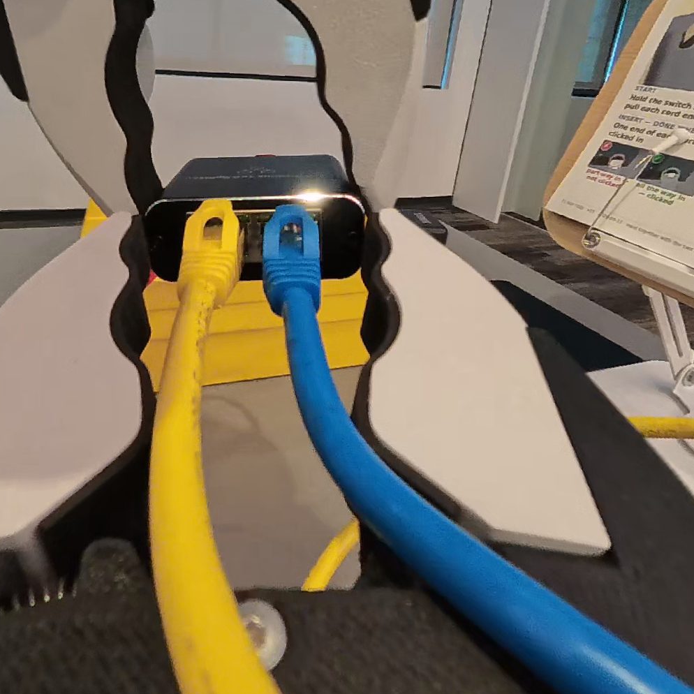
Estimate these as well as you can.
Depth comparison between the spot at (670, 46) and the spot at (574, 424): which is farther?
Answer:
The spot at (670, 46).
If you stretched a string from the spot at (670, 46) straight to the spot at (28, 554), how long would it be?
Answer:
51.3 cm.
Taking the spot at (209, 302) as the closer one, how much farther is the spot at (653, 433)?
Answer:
8.4 cm.
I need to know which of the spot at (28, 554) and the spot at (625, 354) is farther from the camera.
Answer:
The spot at (625, 354).
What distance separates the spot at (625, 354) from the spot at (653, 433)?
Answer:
45.0 cm.
